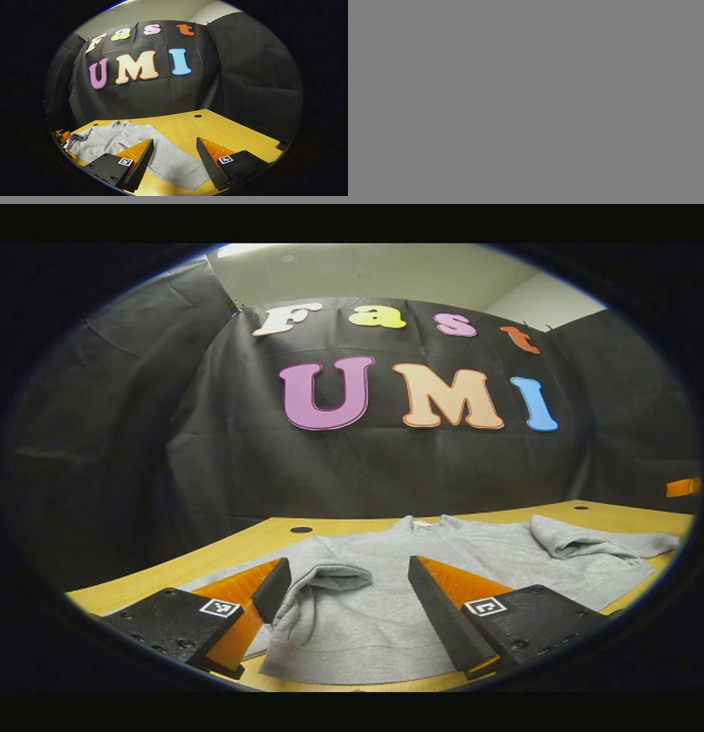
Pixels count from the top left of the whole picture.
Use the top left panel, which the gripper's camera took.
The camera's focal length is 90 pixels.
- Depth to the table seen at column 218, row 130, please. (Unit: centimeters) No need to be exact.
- Roughly 37cm.
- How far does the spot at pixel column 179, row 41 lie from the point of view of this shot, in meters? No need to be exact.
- I'd estimate 0.67m.
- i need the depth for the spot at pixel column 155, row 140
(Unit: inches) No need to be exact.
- It's 13in away.
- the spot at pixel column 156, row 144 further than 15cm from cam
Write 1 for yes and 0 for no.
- 1
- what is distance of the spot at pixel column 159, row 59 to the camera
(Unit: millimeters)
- I'd say 667mm.
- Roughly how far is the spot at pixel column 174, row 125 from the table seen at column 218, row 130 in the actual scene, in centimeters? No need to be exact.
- roughly 25cm
